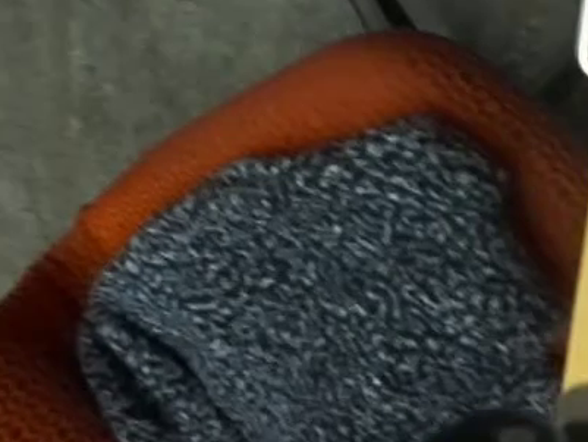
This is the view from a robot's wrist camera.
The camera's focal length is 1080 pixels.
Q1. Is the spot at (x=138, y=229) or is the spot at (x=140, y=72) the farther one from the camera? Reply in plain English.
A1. The more distant is the spot at (x=140, y=72).

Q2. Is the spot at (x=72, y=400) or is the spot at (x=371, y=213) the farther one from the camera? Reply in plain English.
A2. The more distant is the spot at (x=72, y=400).

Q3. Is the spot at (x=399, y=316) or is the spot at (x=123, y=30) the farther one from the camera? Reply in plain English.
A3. The more distant is the spot at (x=123, y=30).

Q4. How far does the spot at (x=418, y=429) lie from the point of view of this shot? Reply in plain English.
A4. 80.7 cm from the camera.

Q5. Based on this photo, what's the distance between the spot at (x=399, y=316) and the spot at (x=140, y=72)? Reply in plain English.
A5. Roughly 107.8 cm in a straight line.

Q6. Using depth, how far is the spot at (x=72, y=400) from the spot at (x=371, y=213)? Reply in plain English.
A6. 31.6 cm

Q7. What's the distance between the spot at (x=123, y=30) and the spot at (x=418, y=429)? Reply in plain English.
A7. Just about 110.9 cm.

